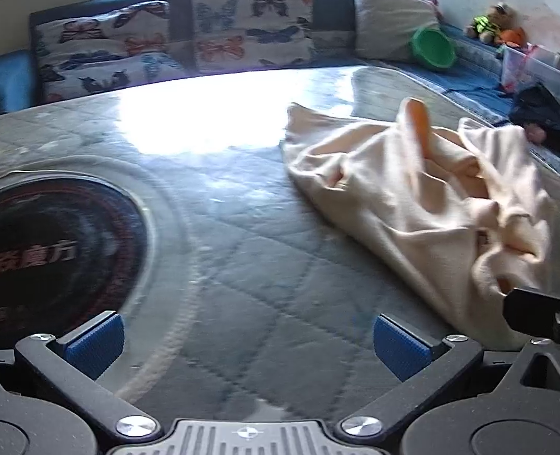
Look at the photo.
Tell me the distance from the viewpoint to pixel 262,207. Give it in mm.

308

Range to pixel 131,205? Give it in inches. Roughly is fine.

12

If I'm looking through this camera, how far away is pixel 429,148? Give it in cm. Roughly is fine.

34

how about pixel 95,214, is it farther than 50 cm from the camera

No.

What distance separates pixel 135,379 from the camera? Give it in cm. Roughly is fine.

18

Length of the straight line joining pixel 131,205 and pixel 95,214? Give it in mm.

32

